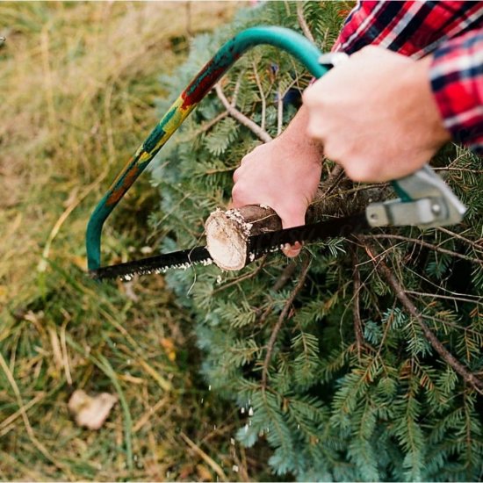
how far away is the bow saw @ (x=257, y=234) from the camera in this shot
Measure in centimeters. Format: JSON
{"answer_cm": 119.5}
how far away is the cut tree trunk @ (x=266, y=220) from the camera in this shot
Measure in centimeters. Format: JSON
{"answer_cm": 120.2}
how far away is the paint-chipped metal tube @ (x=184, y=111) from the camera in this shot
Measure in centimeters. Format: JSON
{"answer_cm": 122.9}
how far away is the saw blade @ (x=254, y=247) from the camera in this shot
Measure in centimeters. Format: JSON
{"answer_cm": 120.2}
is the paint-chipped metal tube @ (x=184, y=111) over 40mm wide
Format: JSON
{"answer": false}
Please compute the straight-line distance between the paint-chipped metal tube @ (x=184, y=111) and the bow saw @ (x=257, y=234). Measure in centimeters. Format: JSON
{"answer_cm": 21.0}
